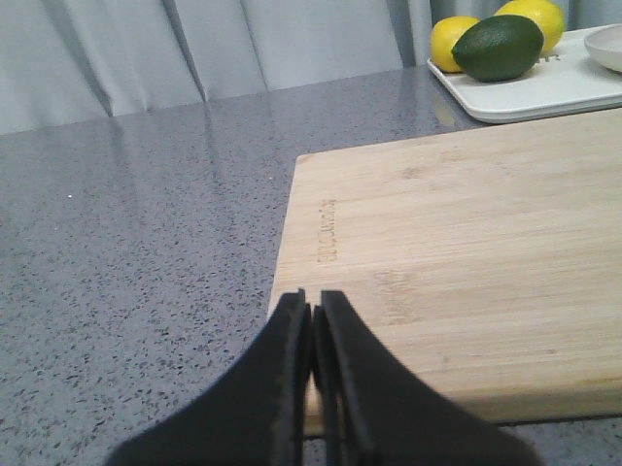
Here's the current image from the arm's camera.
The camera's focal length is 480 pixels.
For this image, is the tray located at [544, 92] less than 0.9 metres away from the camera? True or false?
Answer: True.
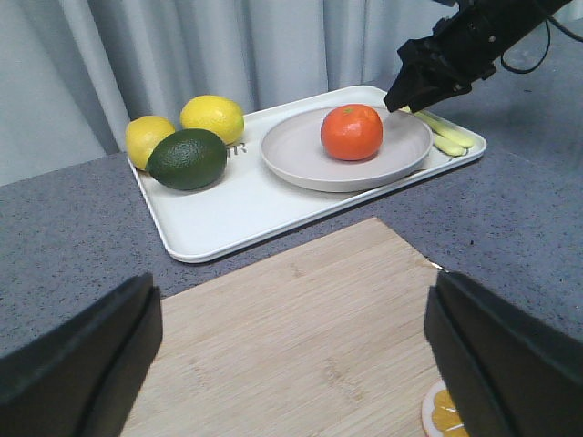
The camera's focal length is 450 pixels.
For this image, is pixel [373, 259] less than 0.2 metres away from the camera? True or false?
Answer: False.
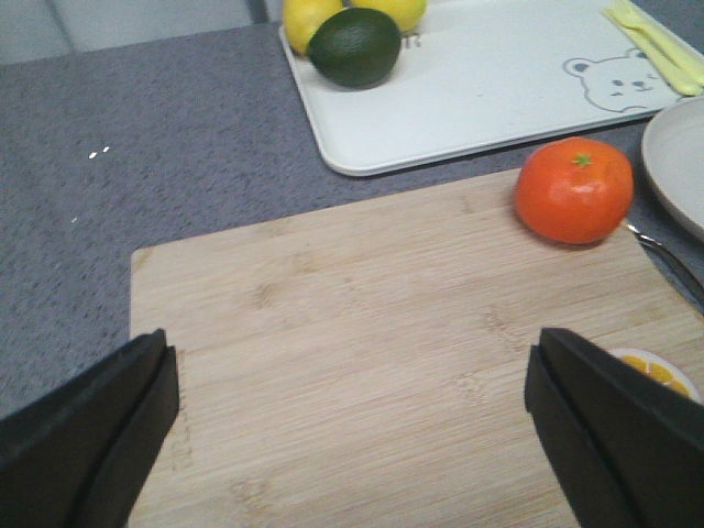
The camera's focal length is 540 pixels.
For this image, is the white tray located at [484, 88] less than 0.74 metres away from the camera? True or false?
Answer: True.
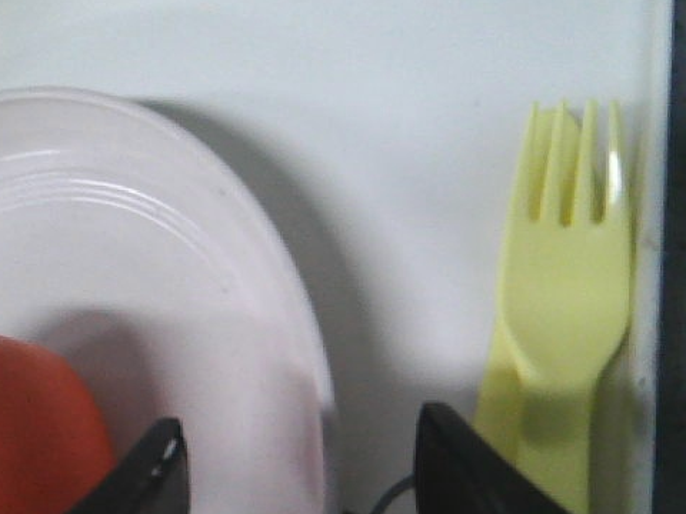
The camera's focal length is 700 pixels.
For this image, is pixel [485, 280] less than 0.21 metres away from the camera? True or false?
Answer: True.
